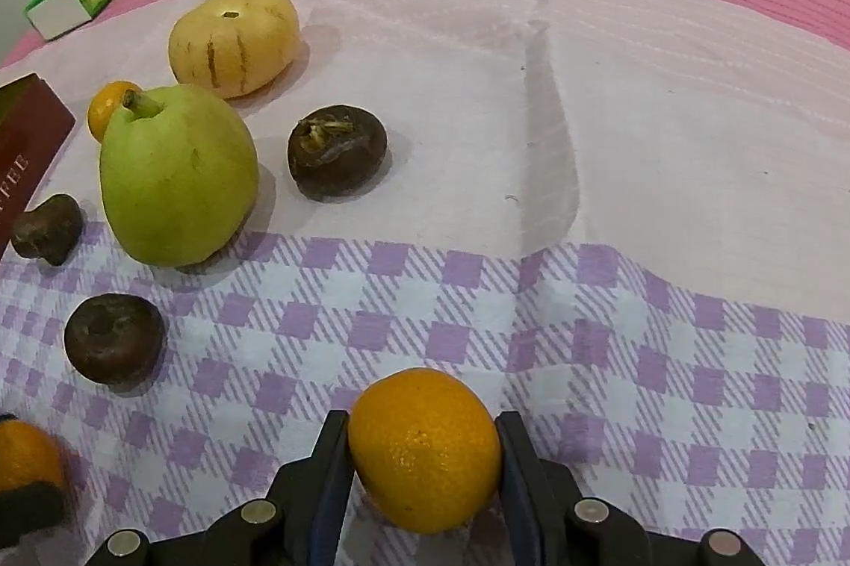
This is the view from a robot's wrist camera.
1. Is the smooth orange at pixel x=423, y=438's center x pixel coordinate greater than the green pear's?
yes
2. If the green pear stays put and the smooth orange at pixel x=423, y=438 is nudged so they separate, which way is the smooth orange at pixel x=423, y=438 nudged, right or left, as the camera sees it?
right
